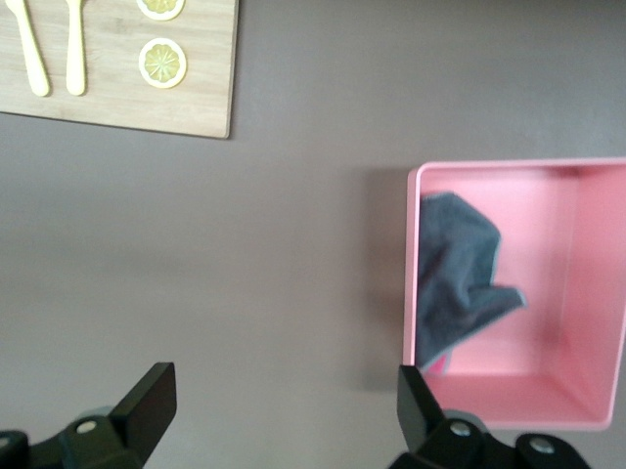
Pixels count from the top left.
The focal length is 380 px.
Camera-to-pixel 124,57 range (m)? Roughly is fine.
Relative to the camera, pixel 124,57 sits at a depth of 0.47 m.

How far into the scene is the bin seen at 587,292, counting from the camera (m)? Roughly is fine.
The camera is separated from the bin seen at 587,292 by 0.48 m.

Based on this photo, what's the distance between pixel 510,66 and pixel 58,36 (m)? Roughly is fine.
The estimated distance from pixel 58,36 to pixel 510,66 is 0.57 m.

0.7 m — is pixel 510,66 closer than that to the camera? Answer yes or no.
Yes

